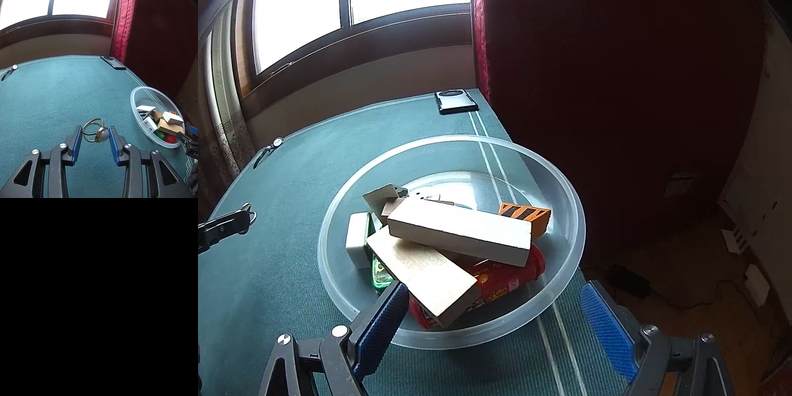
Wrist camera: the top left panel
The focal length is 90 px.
> Can you estimate how far the black phone located at x=113, y=62 is from the pearl stone located at x=103, y=135? No need to be exact.
449 millimetres or so.
> Is the red curtain located at x=119, y=30 at less than 700 millimetres from the camera? Reply YES or NO.
YES
> distance from camera to the black phone located at x=113, y=62? No need to be exact.
About 480 millimetres.
> Which object lies further away from the lens, the surface at x=39, y=69 or the surface at x=140, y=40?
The surface at x=140, y=40, I'd say.
> The pearl stone located at x=103, y=135 — depth? No need to be exact.
Depth: 108 millimetres.
> Relative to the camera, is the surface at x=73, y=58 nearer than the surface at x=125, y=121? Reply YES or NO.
NO
